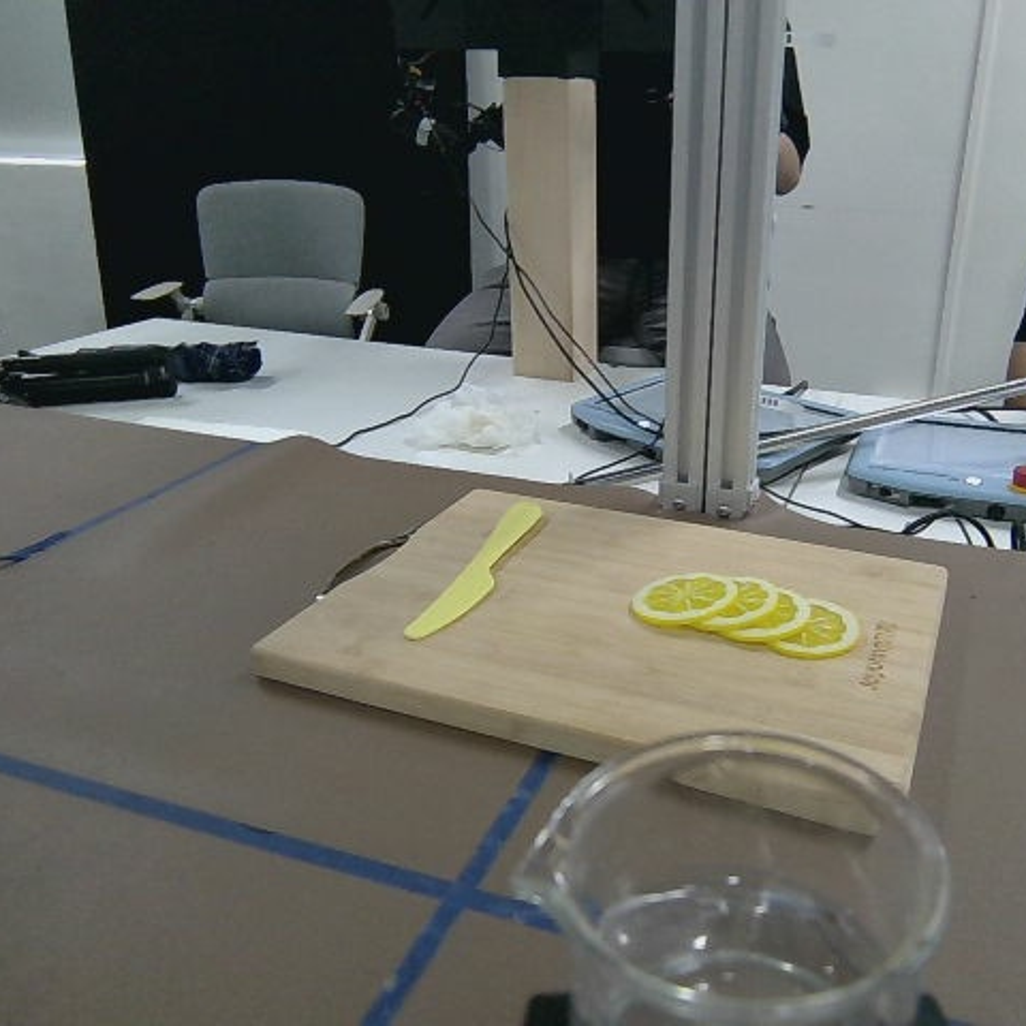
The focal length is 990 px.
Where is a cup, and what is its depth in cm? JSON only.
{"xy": [734, 909], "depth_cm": 14.7}
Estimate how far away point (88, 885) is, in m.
0.38
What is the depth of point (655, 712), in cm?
46.5
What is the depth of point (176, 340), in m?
1.54
